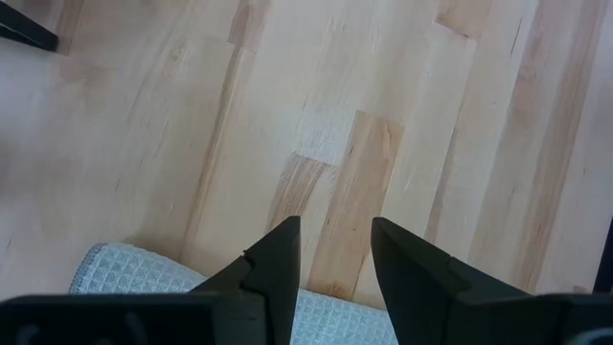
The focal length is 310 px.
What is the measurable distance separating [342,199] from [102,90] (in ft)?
0.65

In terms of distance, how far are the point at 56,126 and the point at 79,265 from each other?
0.329ft

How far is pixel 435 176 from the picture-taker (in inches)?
10.61

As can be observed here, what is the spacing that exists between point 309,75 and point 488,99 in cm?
16.4

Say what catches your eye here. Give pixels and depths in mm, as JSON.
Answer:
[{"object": "folded pale waffle cloth", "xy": [145, 279], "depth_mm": 210}]

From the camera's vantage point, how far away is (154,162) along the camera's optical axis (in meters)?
0.23

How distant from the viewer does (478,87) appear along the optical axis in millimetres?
275

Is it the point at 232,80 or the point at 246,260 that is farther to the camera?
the point at 232,80

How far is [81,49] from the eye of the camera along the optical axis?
8.61 inches

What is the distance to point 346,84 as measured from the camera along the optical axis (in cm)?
25.4

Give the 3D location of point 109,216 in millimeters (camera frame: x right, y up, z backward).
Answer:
(-146, -29, -224)

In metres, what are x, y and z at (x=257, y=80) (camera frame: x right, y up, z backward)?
(-0.041, 0.074, -0.241)

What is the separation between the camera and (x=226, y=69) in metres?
0.24

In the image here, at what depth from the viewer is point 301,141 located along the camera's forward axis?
0.814 ft

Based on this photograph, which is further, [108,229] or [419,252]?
[108,229]

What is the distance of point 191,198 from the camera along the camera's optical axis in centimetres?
23.4

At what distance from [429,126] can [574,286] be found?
21.5 cm
